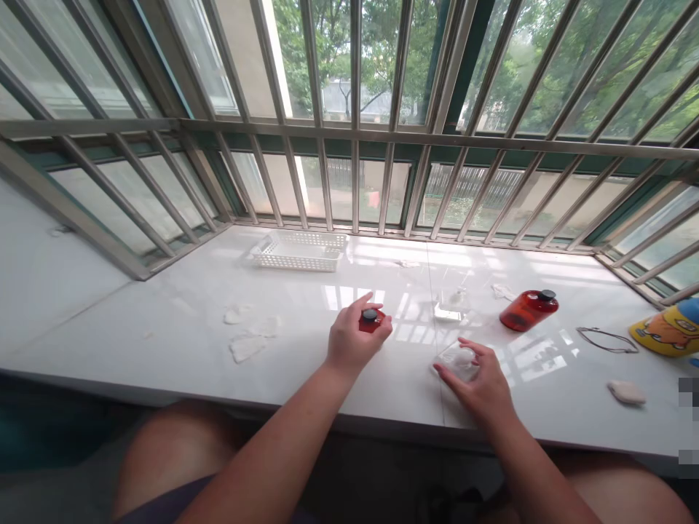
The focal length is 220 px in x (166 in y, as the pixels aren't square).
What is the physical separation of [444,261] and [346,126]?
23.13 inches

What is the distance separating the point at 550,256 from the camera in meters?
0.747

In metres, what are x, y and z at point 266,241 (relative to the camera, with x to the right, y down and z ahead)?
(-0.258, -0.088, 0.754)

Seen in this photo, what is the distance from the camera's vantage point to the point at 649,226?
606 millimetres

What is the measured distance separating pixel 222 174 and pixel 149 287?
0.540m

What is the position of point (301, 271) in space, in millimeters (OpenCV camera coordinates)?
(-143, 39, 721)

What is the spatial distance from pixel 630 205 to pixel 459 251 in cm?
55.9

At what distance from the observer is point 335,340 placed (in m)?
0.373

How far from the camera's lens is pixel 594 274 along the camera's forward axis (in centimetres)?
70.0

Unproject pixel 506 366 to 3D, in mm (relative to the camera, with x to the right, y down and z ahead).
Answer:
(945, 833, 1258)

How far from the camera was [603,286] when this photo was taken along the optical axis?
2.198ft

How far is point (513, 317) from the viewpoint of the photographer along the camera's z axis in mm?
511

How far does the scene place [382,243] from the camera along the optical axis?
2.765ft

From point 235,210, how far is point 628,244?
147.1 centimetres

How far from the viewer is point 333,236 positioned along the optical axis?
0.764 metres

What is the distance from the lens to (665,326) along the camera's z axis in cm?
40.4
